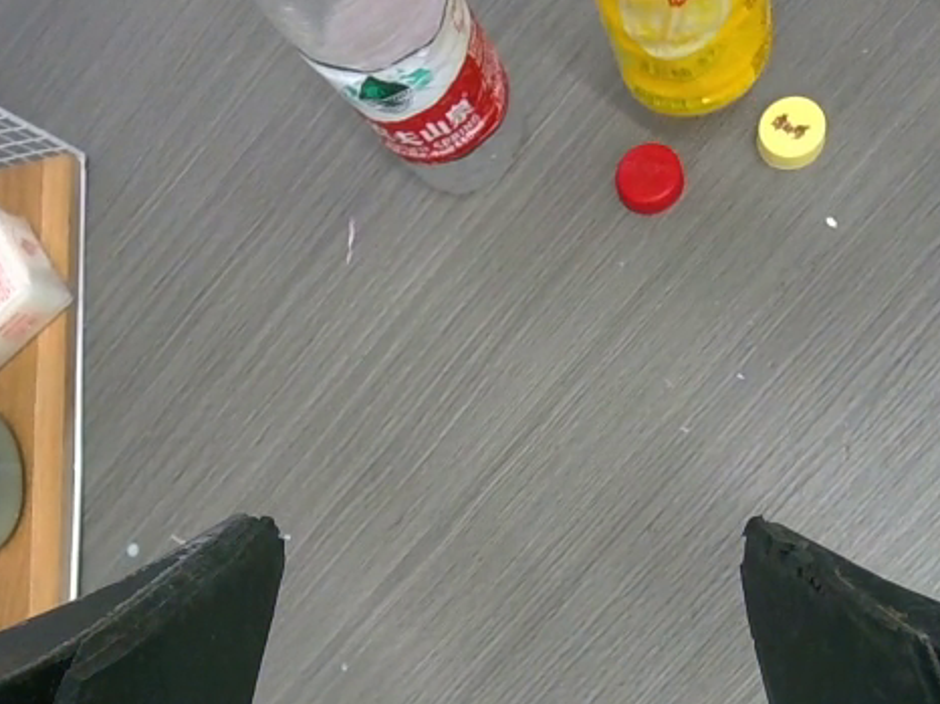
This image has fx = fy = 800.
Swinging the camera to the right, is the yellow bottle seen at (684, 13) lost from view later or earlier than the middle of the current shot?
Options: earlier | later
later
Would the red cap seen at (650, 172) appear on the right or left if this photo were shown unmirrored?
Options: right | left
right
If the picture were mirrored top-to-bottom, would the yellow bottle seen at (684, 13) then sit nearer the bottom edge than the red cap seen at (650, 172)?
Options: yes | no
yes
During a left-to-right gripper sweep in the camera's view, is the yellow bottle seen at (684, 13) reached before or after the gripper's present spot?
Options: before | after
after
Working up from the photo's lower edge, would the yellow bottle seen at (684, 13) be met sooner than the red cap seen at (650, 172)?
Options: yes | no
no
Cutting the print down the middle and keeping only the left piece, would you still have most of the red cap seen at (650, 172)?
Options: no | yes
no
